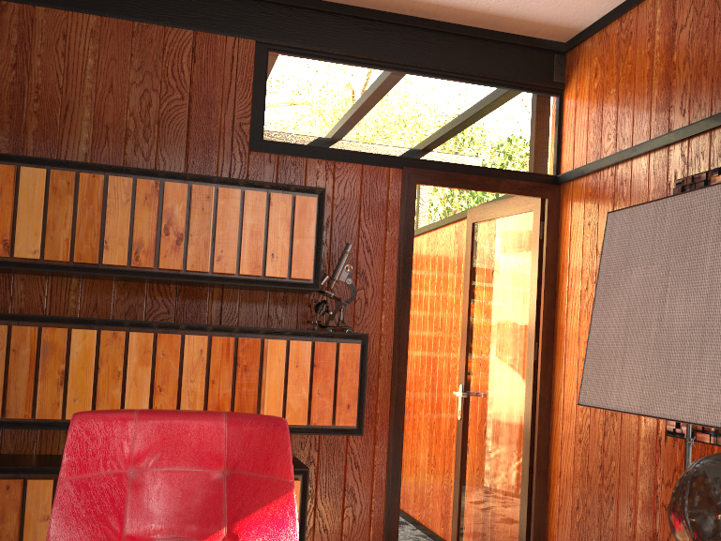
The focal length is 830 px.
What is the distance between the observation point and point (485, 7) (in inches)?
136

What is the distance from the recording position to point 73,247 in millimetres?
2953

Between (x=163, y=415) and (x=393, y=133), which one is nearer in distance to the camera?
(x=163, y=415)

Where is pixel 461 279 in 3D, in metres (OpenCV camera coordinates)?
(0.60, 0.06, 4.88)

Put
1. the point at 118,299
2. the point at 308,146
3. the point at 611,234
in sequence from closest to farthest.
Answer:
the point at 611,234 → the point at 118,299 → the point at 308,146

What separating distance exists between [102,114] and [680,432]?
2.41m

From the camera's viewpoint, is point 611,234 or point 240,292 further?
point 240,292

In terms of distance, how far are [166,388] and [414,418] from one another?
284 centimetres

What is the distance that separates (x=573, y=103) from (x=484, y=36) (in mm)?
495

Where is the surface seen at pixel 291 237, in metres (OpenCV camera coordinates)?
(-0.26, -0.12, 3.14)

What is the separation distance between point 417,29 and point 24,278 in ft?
6.22

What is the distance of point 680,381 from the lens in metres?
0.94

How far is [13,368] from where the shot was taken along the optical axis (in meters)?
2.85

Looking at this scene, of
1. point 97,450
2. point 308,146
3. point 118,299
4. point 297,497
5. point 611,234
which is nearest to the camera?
point 611,234

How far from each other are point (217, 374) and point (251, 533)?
96cm

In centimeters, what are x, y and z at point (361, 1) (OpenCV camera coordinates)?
(1, -111, 350)

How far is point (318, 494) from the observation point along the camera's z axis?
3.38 metres

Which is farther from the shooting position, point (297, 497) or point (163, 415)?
point (297, 497)

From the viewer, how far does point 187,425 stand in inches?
88.7

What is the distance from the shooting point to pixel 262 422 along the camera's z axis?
7.33ft

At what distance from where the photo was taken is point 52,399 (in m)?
2.87

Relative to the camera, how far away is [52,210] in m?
2.92

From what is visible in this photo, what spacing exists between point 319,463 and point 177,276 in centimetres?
98
